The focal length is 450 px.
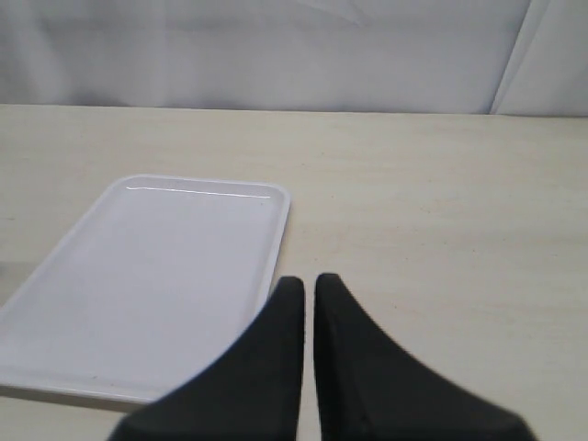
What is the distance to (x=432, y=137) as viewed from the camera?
628 millimetres

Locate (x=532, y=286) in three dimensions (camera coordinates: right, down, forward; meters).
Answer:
(0.207, 0.072, 0.394)

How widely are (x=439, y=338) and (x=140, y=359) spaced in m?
0.22

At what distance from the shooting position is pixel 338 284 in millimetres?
106

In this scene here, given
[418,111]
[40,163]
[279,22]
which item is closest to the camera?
[40,163]

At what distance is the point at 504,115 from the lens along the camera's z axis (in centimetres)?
68.2

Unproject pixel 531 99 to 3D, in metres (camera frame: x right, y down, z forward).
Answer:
(0.345, -0.149, 0.661)

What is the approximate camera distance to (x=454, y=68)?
648 mm

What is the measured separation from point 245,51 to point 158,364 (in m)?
0.47

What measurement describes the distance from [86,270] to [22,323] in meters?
0.07

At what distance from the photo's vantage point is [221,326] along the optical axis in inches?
14.02

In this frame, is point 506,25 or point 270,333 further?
point 506,25

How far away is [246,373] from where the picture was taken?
0.07 meters

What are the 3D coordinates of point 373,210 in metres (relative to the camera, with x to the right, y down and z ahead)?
(0.086, 0.009, 0.483)

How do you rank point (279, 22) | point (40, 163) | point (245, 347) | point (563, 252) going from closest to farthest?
point (245, 347) → point (563, 252) → point (40, 163) → point (279, 22)

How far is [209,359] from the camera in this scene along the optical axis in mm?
332

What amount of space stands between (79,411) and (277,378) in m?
0.29

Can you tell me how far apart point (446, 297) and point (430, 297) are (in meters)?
0.01

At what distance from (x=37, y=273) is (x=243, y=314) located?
191 millimetres

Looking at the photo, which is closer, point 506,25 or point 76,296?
point 76,296

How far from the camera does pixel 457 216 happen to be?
0.48 metres

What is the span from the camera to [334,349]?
3.10 inches

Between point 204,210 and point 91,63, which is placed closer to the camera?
point 204,210
